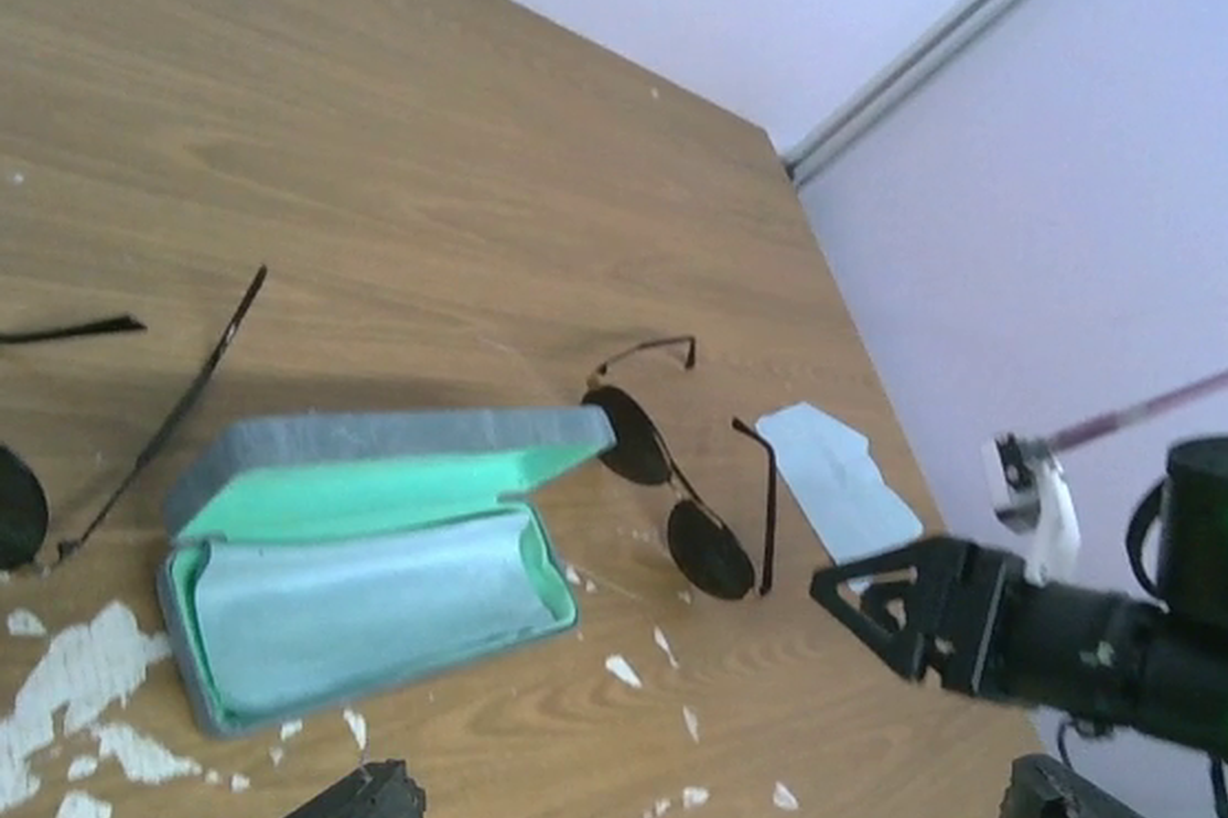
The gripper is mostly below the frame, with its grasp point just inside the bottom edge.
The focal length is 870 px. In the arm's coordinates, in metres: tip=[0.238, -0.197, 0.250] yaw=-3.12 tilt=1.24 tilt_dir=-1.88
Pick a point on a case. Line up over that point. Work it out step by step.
Case: pixel (360, 554)
Where the gripper would land: below the picture
Error right in the picture ≈ 0.030 m
Error up in the picture ≈ 0.162 m
Picture right, in the arm's axes = (cos(yaw), sin(yaw)) = (cos(-3.12), sin(-3.12)) = (-1.000, -0.022)
Picture up, in the arm's axes = (-sin(yaw), cos(yaw)) = (0.022, -1.000)
Move = error right * picture right + error up * picture up = 0.030 * (-1.000, -0.022) + 0.162 * (0.022, -1.000) = (-0.026, -0.163) m
New position = tip + move = (0.238, -0.197) + (-0.026, -0.163) = (0.212, -0.360) m
Length of the move = sqrt((-0.026)^2 + (-0.163)^2) = 0.165 m
Lined up to begin with (within 0.02 m)? 0.165 >= 0.02, so no
